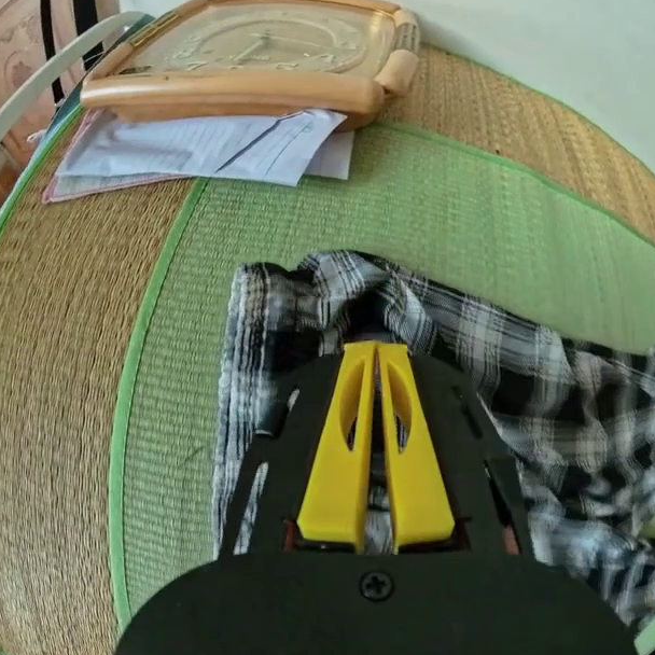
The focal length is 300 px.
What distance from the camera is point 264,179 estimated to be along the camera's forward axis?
214mm

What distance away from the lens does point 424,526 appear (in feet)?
0.182

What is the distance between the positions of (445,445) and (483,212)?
255 mm

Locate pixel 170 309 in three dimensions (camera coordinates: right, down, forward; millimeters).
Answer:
(-111, -14, 203)

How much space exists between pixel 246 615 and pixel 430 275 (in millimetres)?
231

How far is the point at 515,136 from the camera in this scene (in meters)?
0.300

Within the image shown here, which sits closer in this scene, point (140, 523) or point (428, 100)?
point (140, 523)

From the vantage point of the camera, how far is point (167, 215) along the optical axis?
0.225m

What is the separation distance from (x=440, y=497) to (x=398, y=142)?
308 millimetres

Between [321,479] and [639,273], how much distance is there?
18.68 inches

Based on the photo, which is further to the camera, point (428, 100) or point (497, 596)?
point (428, 100)

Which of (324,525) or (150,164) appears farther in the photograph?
(150,164)

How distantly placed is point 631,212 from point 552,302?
1.035 feet

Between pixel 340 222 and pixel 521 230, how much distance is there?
18.0cm

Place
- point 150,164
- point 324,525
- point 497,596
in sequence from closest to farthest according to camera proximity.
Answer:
1. point 497,596
2. point 324,525
3. point 150,164

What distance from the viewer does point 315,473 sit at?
0.071 m

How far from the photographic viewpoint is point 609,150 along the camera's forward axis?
34.1 centimetres

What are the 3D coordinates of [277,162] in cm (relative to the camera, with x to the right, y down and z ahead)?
(-4.1, -12.6, 21.5)

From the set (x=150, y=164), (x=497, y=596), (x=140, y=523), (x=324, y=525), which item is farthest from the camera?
(x=150, y=164)

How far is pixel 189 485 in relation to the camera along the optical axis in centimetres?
16.9

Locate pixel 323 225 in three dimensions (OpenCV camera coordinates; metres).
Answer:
(-0.004, -0.079, 0.231)

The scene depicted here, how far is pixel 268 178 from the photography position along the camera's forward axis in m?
0.213

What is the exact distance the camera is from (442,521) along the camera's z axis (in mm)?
56
